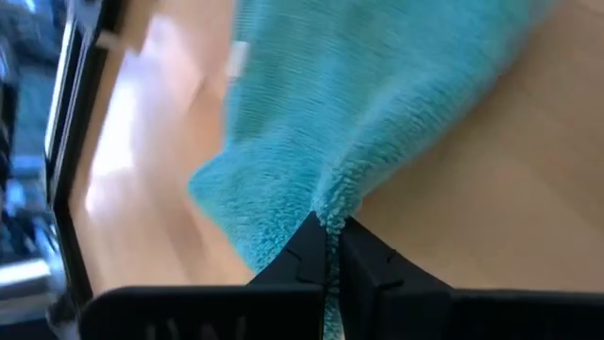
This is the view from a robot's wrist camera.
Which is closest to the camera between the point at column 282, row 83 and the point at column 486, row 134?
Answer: the point at column 486, row 134
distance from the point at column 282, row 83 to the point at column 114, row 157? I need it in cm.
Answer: 28.8 centimetres
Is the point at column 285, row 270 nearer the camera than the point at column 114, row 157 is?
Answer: yes
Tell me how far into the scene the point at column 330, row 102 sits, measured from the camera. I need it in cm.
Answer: 15.0 centimetres
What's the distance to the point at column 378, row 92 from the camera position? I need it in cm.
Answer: 13.4 centimetres
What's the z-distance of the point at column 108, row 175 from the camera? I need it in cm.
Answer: 37.9 centimetres
